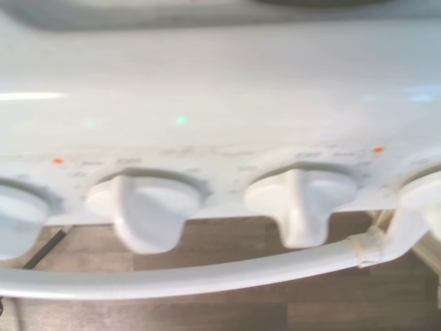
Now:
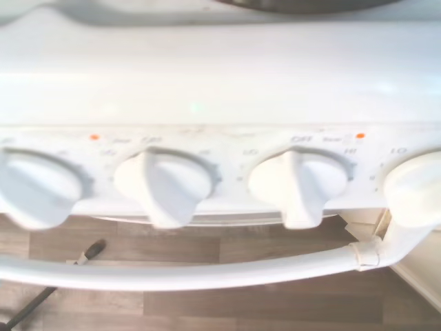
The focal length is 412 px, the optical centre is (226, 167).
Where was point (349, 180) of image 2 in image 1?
[358, 188]
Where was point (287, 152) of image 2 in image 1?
[291, 171]
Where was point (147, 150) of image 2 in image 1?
[124, 173]
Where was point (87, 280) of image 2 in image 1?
[66, 290]
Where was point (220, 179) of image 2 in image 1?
[210, 193]
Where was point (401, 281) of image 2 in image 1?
hidden
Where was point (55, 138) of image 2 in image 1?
[9, 163]
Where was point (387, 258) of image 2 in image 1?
[390, 253]
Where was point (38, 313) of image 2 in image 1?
hidden
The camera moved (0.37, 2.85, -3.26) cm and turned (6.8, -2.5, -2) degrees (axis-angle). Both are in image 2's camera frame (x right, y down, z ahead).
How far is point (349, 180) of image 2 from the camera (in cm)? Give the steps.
Same point in image 1: (358, 188)
Lens distortion: small
Without the rotation = (358, 188) rotated by (-6.8, 2.5, 2) degrees = (378, 243)
Parallax in y = 243 - 180 = 63 px
Pixels from centre = 243 - 167 = 76 px
Depth = (focal length * move down - pixels from centre * move ahead) / parallax = (412 * 2.85 - 76 * (-3.26)) / 63 = (1174.2 - (-247.76)) / 63 = 1421.96 / 63 = 22.6 cm
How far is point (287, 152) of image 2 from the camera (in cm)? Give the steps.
Same point in image 1: (291, 171)
Lens distortion: small
Without the rotation = (291, 171) rotated by (-6.8, 2.5, 2) degrees = (309, 223)
Parallax in y = 223 - 152 = 71 px
Pixels from centre = 223 - 167 = 56 px
Depth = (focal length * move down - pixels from centre * move ahead) / parallax = (412 * 2.85 - 56 * (-3.26)) / 71 = (1174.2 - (-182.56)) / 71 = 1356.76 / 71 = 19.1 cm
